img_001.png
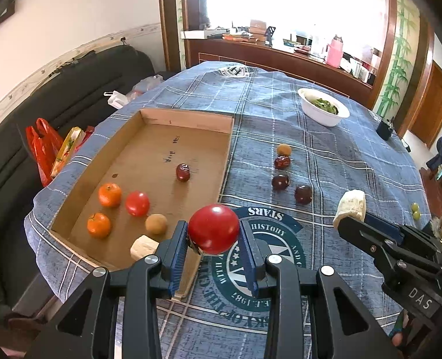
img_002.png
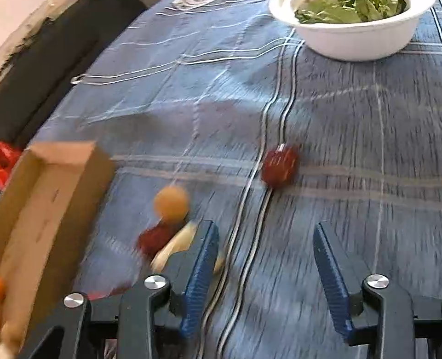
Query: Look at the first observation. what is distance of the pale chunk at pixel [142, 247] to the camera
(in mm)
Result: 166
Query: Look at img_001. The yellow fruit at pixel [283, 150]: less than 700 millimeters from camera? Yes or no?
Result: yes
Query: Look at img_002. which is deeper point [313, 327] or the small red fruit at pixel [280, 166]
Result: small red fruit at pixel [280, 166]
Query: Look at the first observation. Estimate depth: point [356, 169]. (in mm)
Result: 296
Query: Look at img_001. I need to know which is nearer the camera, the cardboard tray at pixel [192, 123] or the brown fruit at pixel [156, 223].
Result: brown fruit
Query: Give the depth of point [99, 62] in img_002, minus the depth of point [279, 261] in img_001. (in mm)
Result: 376
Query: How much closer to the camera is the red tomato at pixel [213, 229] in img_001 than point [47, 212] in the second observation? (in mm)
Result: 192
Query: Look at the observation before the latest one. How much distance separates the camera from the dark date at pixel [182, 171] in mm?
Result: 252
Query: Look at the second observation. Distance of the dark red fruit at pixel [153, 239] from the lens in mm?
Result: 186
